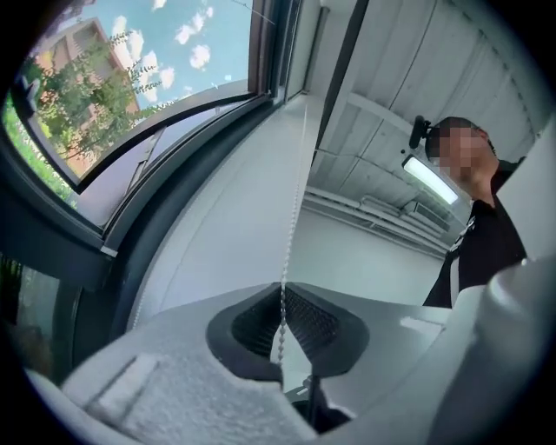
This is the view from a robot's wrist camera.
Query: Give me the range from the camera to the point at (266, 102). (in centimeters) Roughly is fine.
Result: 47 centimeters.
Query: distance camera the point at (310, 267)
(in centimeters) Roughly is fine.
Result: 177 centimeters.
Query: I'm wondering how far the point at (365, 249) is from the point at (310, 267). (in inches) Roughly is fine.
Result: 41 inches.
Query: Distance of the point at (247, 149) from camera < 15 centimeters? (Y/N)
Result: N.
